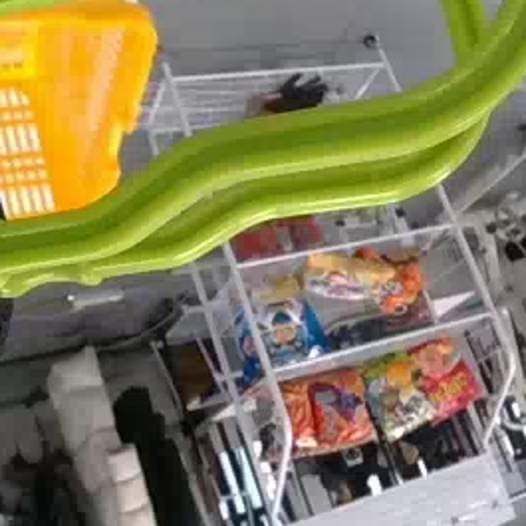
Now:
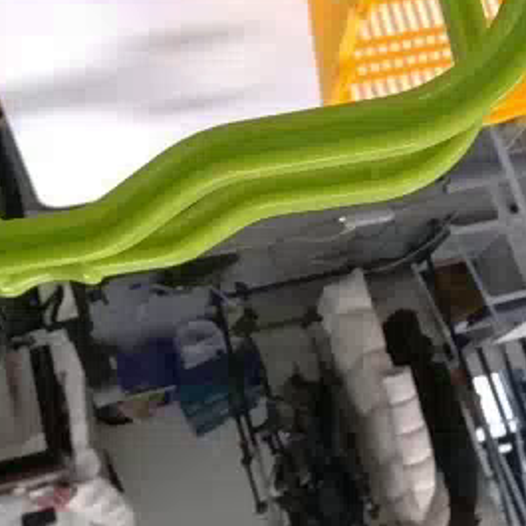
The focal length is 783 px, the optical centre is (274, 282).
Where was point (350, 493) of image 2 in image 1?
out of view
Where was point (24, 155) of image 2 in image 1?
out of view
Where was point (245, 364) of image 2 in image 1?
out of view
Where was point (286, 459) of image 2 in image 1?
out of view
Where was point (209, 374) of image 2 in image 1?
out of view
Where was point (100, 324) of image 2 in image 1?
out of view
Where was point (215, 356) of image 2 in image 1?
out of view
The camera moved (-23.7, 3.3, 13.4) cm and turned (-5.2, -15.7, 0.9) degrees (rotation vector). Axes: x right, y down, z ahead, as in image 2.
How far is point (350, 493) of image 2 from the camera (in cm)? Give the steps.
In image 1: out of view, so can't triangulate
Depth by eye ≈ 354.2 cm
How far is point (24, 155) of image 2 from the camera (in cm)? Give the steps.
In image 1: out of view, so can't triangulate
Depth by eye ≈ 97.4 cm
